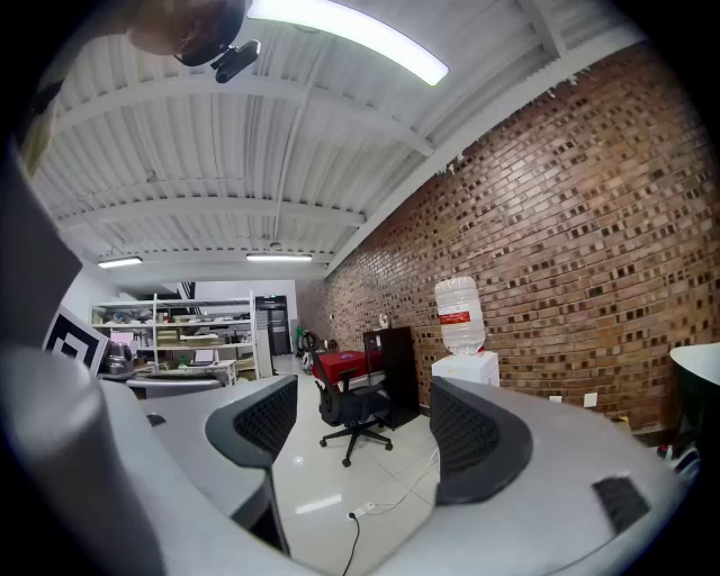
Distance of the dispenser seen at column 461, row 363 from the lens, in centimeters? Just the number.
78.2
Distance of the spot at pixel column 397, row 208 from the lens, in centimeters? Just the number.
196.8
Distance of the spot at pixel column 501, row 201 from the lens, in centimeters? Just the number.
96.2
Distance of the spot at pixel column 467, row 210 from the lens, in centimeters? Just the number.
121.4
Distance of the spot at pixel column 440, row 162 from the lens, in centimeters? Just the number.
137.0
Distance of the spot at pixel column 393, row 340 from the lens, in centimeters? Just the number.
167.6
